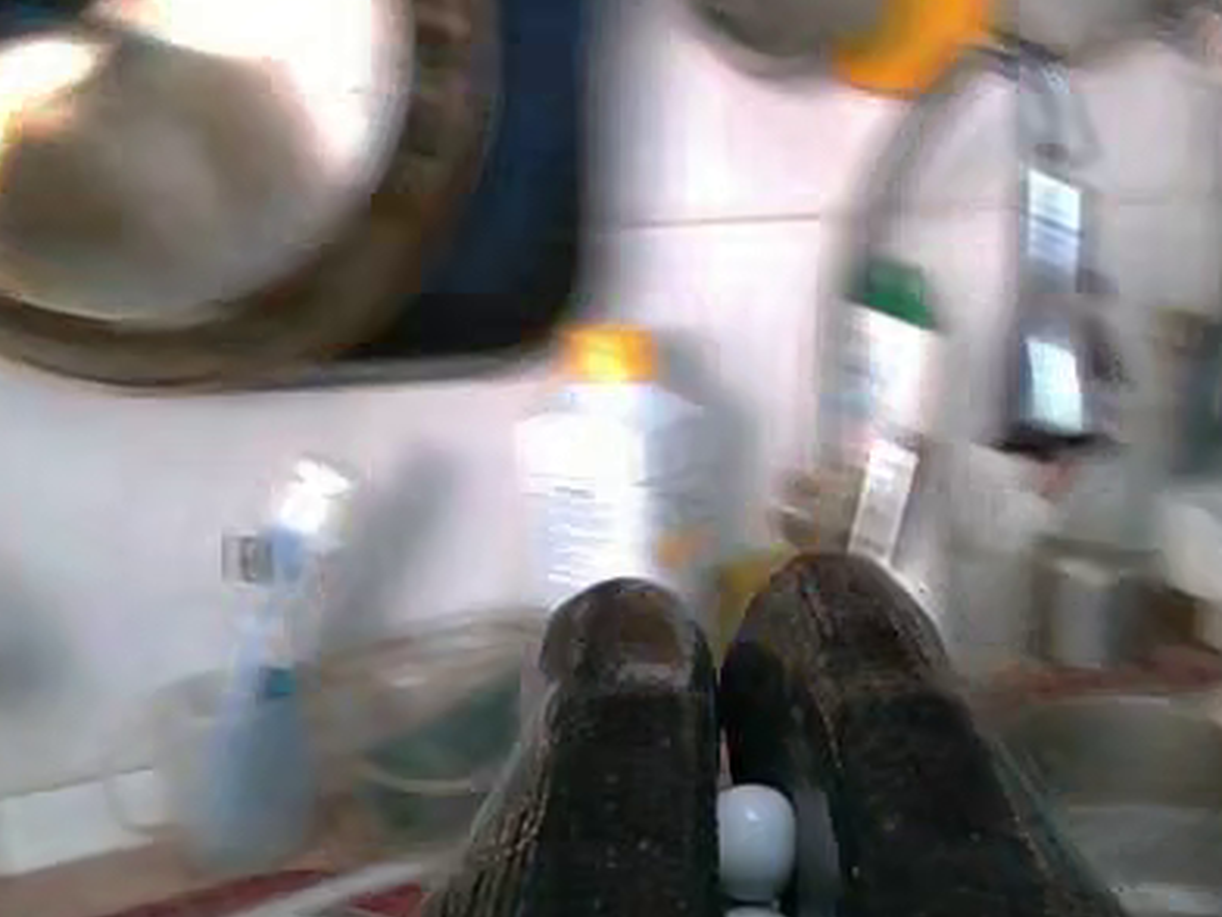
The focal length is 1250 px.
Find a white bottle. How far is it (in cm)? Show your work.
Location: (615, 450)
Edge pixels: (519, 467), (715, 467)
Apparent size = 715 - 519 = 196 px
Real size: about 9.6 cm
Depth = focal length * real size / apparent size = 1250 * 9.6 / 196 = 61.2 cm
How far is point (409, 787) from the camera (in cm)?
53.8
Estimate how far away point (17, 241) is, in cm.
48.0
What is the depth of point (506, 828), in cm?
7.0
